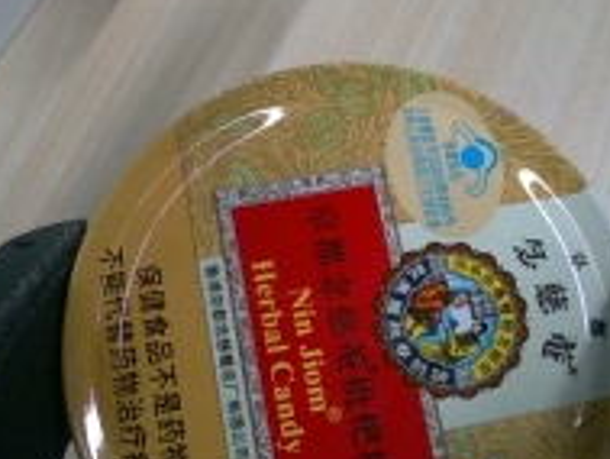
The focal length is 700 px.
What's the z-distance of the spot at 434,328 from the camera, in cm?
7.9
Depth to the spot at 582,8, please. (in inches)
7.5
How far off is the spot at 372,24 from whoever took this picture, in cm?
18.3
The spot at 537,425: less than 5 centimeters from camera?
No.
